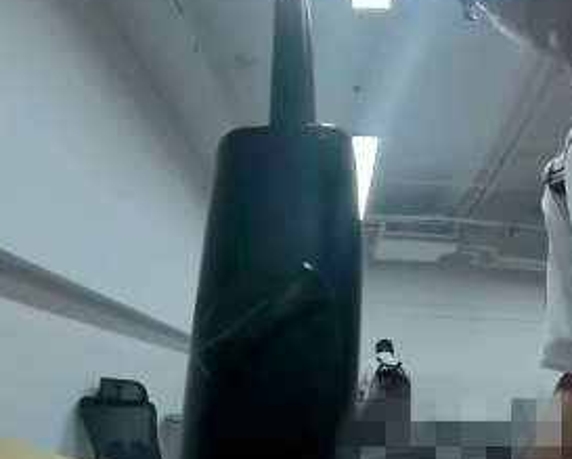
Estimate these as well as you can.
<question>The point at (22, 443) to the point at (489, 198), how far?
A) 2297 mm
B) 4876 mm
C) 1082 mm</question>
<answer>B</answer>
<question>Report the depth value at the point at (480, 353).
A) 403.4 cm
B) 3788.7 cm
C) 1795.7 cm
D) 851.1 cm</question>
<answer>A</answer>
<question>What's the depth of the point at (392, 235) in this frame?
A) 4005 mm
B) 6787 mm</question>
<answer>A</answer>
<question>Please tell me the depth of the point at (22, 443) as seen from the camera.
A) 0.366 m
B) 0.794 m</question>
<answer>B</answer>
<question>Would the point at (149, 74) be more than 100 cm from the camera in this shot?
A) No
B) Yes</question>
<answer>B</answer>
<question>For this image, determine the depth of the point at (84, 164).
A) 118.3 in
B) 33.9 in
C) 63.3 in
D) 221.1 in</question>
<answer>C</answer>
